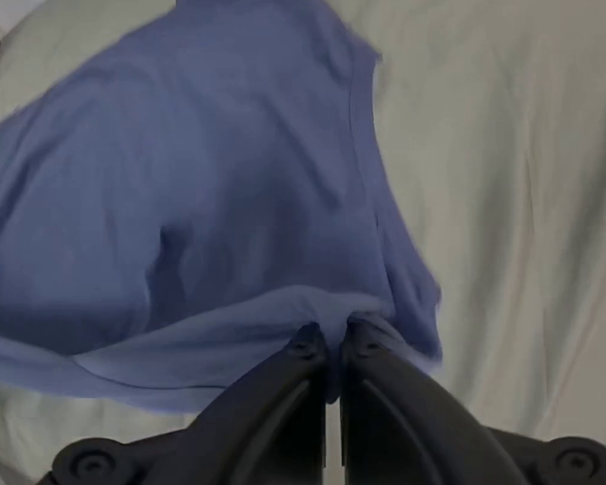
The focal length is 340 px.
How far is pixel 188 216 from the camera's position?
25.3 centimetres

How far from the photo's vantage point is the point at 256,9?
0.310 meters

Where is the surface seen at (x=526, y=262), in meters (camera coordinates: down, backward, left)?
(0.018, -0.187, -0.141)

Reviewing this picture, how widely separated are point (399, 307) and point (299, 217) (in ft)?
0.283

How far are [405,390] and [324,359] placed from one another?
2.6 centimetres

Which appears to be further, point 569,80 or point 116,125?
point 116,125

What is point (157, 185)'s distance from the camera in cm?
27.1

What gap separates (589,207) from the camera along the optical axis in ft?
0.594

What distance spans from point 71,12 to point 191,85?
1.988 ft

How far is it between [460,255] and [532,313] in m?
0.061

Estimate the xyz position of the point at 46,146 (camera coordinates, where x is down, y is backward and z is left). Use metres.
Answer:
(-0.104, -0.336, 0.323)

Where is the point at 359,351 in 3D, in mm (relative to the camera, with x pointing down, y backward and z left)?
(31, -91, -15)

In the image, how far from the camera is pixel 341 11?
0.955 feet

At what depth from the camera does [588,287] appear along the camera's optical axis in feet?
0.555

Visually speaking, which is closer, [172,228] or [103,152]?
[172,228]

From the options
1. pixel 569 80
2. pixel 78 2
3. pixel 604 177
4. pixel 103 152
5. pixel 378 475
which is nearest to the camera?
pixel 378 475

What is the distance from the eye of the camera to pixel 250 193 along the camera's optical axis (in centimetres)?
24.4

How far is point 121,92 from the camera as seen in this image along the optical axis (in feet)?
1.053

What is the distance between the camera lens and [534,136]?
0.206 metres

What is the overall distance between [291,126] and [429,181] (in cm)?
11.3

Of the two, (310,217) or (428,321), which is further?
(310,217)

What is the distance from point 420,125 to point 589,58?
7.78 inches

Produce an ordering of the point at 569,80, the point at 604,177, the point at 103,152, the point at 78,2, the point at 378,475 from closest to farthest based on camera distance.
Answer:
the point at 378,475 < the point at 604,177 < the point at 569,80 < the point at 103,152 < the point at 78,2
